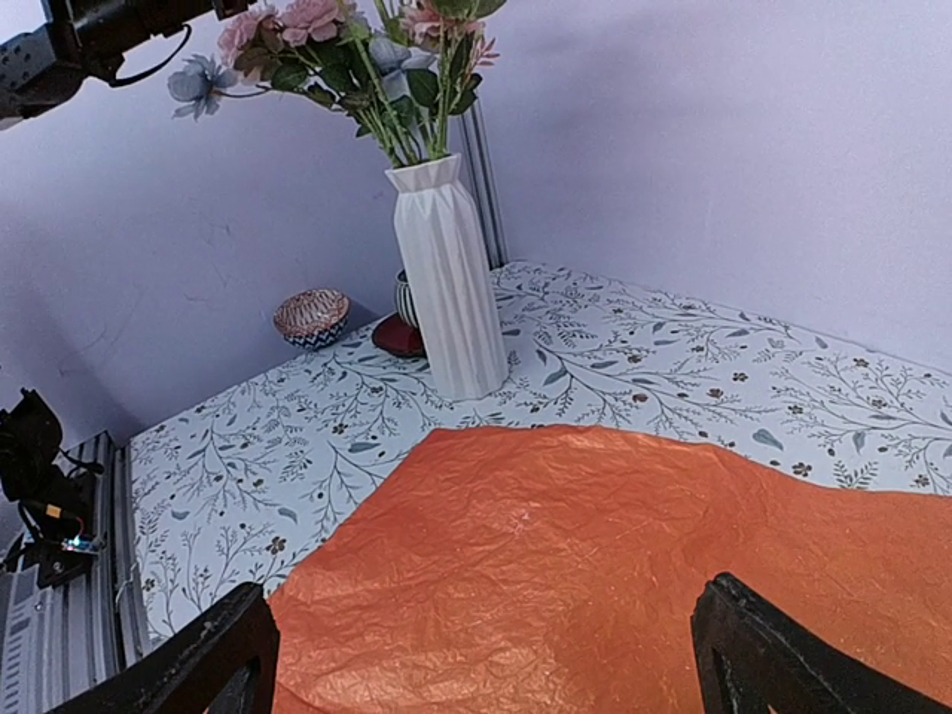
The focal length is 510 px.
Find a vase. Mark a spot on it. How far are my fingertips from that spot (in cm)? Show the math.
Where the fingertips would meet: pixel (485, 613), depth ~ 9.3 cm
Vase: pixel (438, 219), depth ~ 43.7 cm
Ahead = object depth - fingertip depth = 43.7 - 9.3 = 34.4 cm
Right of the fingertips ~ -3.7 cm
Down from the fingertips ~ -17.2 cm
Straight-line distance = sqrt(ahead**2 + right**2 + down**2) = sqrt(34.4**2 + (-3.7)**2 + (-17.2)**2) = 38.6 cm
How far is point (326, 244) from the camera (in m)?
0.754
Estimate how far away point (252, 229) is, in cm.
67.7
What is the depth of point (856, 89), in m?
0.348
